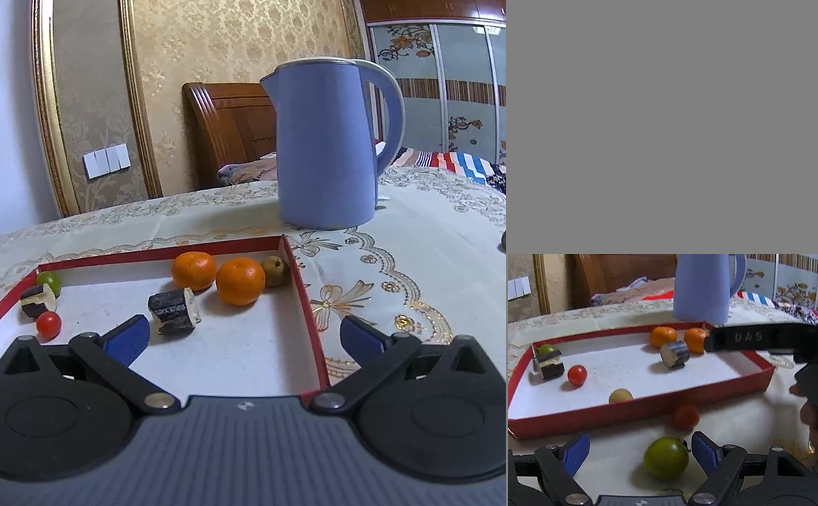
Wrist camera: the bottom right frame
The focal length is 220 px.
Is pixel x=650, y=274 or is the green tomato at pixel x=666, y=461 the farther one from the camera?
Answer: pixel x=650, y=274
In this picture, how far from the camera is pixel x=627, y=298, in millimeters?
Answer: 1138 millimeters
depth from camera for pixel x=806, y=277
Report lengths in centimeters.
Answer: 264.2 centimeters
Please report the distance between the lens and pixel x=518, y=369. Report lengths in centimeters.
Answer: 24.1 centimeters
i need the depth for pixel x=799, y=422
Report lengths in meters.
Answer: 0.217 meters
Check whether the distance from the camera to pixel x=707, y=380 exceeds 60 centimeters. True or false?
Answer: false
